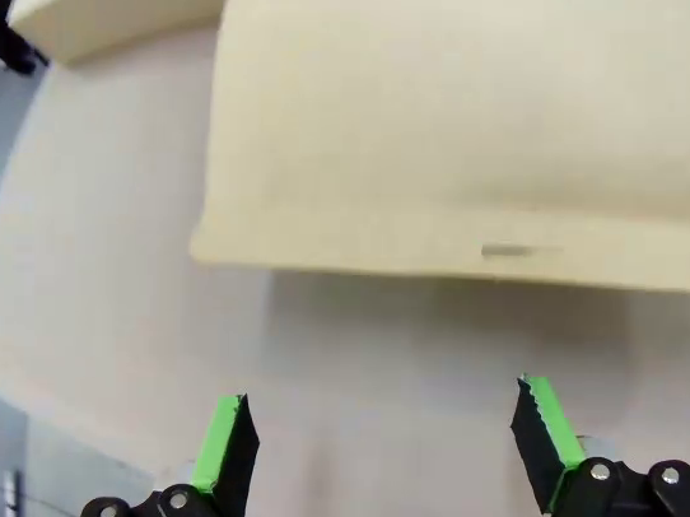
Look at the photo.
Estimate how far from the lens the point at (x=602, y=493) is. Answer in cm.
7.6
Estimate how far from the lens the point at (x=671, y=413) is. Answer in cm.
16.9
Estimate how far from the lens the point at (x=483, y=367) is. Answer in cm.
20.3
Estimate how far from the lens the point at (x=321, y=380) is. Answer in cm.
22.3
